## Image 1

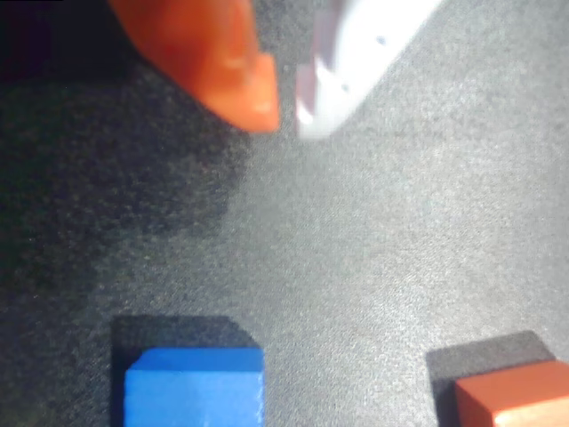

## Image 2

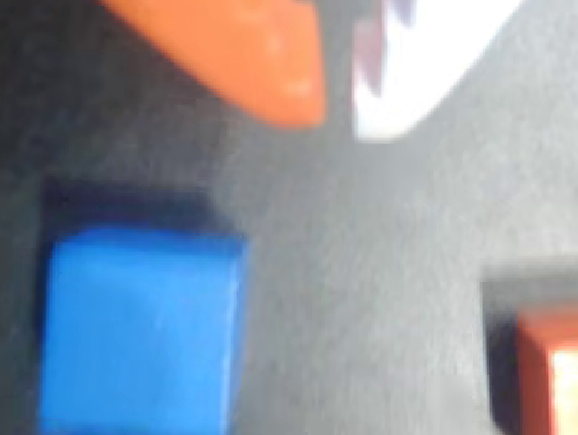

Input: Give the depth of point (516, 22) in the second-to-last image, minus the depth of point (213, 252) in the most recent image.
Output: 3.8 cm.
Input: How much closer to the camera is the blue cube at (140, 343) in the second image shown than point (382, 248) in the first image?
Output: 3.6 cm.
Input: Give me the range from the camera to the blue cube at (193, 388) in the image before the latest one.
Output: Roughly 14.6 cm.
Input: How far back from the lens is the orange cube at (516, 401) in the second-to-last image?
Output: Roughly 15.5 cm.
